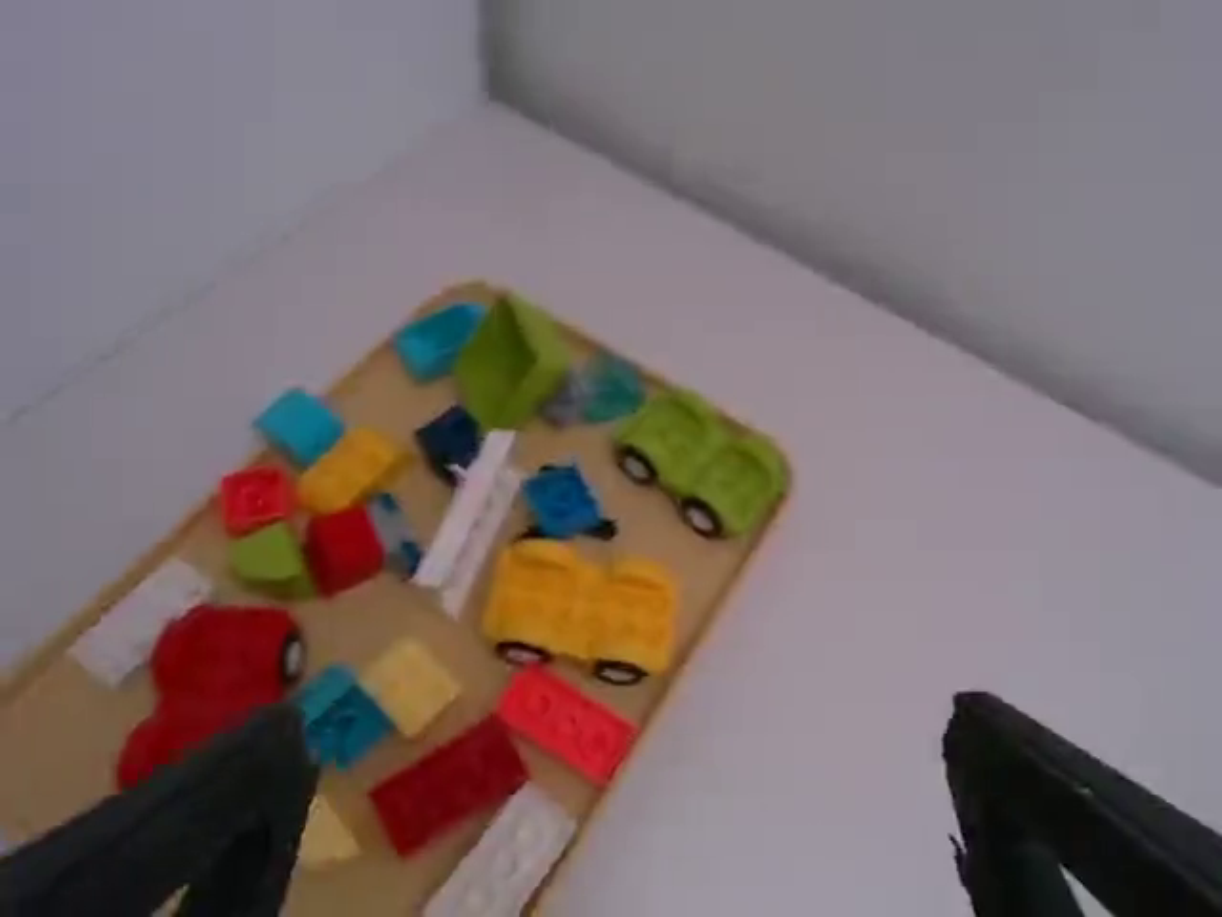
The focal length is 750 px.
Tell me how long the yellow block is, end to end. about 5.9 centimetres
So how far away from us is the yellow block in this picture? about 41.2 centimetres
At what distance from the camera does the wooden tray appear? about 39.0 centimetres
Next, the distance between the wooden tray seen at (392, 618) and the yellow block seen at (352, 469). about 8.6 centimetres
